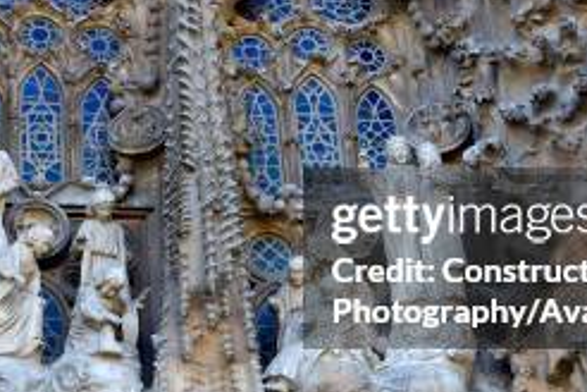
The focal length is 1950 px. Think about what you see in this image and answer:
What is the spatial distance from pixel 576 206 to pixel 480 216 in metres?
0.54

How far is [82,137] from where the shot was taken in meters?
10.9

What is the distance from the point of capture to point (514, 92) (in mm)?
10674

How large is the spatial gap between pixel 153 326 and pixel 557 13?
8.97ft

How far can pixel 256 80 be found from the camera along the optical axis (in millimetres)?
11325

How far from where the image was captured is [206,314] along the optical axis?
9754 mm

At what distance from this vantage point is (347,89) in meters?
11.5

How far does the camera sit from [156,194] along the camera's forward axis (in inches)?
418

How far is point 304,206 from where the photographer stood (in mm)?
10721

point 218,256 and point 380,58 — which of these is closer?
point 218,256

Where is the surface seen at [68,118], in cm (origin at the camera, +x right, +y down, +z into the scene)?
(-127, -44, 1093)

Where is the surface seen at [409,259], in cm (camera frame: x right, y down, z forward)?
(61, 33, 1037)

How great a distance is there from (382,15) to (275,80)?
2.64 ft

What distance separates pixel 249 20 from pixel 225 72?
824mm

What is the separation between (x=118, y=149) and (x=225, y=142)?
0.72 meters

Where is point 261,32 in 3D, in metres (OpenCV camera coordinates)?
(-0.19, -0.97, 11.48)

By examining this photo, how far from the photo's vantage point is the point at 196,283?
32.0 ft

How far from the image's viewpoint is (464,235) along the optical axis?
10540 mm

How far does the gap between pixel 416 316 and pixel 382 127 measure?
1.56 m
